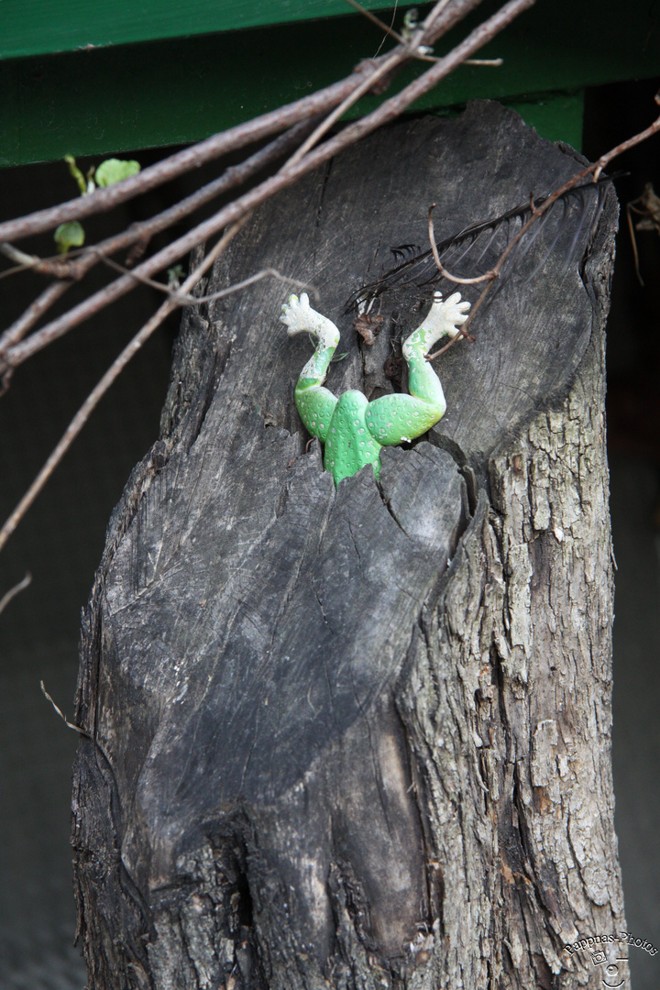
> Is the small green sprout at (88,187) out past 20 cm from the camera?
Yep.
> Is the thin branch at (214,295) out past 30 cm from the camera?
Yep.
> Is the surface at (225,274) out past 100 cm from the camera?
Nope.
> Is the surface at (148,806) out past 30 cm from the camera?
Yep.
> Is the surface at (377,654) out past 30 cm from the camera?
Yep.
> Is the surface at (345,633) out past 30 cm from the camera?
Yep.
